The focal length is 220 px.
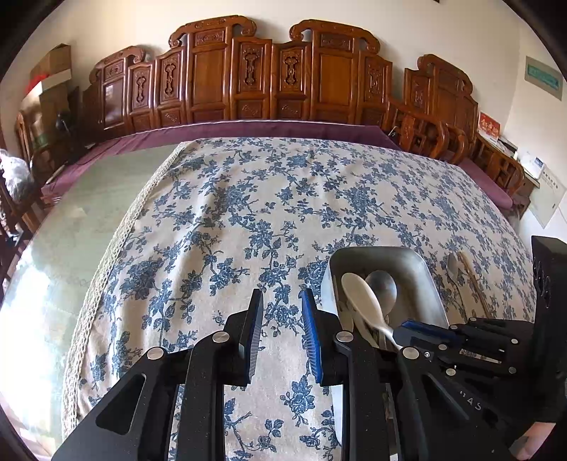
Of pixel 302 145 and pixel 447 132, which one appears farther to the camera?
pixel 447 132

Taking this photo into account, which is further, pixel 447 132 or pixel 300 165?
pixel 447 132

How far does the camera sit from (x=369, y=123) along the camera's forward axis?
3.537 ft

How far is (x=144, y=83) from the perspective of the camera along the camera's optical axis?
873 millimetres

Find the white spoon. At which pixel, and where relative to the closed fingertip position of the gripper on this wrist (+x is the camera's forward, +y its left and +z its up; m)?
(361, 297), offset (0.067, -0.077, -0.020)

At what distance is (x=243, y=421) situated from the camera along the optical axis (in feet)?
0.48

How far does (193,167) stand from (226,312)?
13.51 inches

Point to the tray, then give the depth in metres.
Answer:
(376, 250), 0.232 metres

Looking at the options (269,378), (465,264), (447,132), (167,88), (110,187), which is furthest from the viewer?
(167,88)

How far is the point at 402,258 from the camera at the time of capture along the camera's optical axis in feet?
0.78

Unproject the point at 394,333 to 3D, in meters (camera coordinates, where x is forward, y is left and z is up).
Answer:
(0.157, -0.095, -0.079)

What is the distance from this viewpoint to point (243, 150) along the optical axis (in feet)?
1.57

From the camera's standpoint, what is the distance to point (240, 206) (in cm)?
35.0

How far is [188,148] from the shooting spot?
50.5 cm

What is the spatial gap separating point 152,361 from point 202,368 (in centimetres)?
2.1

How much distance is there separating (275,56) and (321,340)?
130.8cm

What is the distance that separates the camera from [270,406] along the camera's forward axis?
16.0 centimetres

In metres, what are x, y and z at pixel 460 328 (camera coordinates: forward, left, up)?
(0.124, -0.146, -0.072)

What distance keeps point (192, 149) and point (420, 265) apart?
55.9cm
